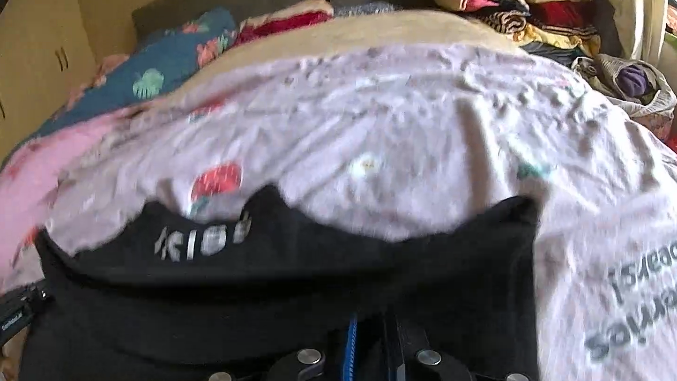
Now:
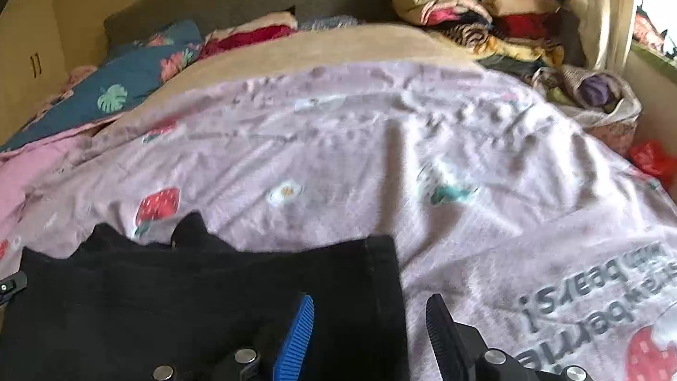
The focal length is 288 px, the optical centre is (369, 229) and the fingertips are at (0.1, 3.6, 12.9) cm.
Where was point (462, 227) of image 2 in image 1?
[552, 203]
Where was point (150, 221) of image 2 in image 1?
[209, 196]
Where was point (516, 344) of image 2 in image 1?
[607, 315]
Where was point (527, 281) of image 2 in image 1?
[612, 257]
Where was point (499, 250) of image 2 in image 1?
[588, 225]
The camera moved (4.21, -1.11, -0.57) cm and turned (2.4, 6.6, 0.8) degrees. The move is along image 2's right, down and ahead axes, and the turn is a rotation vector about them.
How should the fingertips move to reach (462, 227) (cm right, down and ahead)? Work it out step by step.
Same point in image 1: (552, 203)
Lens distortion: too large to triangulate
Estimated depth ≈ 18.8 cm
Right of the camera ≈ 6.3 cm
Down from the camera ≈ -0.1 cm
From the fingertips = (right, down, depth) - fingertips = (6.3, -0.1, 18.8) - (0.1, 3.6, 12.9) = (6.2, -3.7, 5.9) cm
Between the fingers? no
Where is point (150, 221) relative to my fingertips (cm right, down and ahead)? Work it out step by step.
Same point in image 1: (209, 196)
Lens distortion: too large to triangulate
Estimated depth ≈ 22.3 cm
Right of the camera ≈ -21.6 cm
Down from the camera ≈ -0.8 cm
From the fingertips = (right, down, depth) - fingertips = (-21.6, -0.8, 22.3) - (0.1, 3.6, 12.9) = (-21.7, -4.4, 9.4) cm
Between the fingers? no
